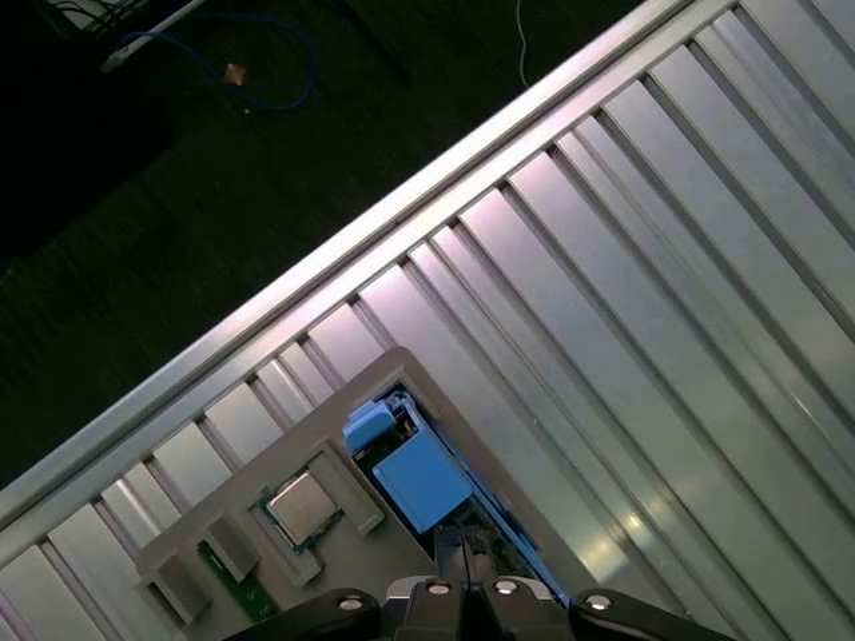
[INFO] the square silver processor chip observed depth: 303 mm
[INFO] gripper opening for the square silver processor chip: 31 mm
